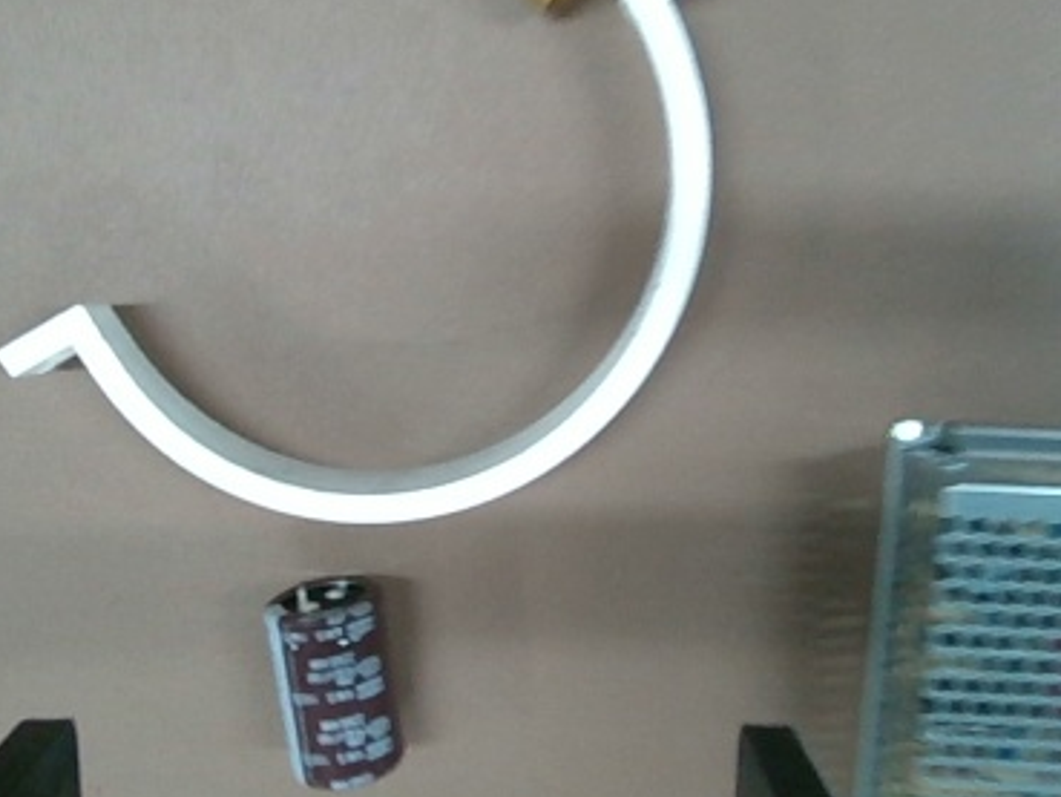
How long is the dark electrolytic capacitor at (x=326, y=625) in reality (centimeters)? 5.2 centimeters
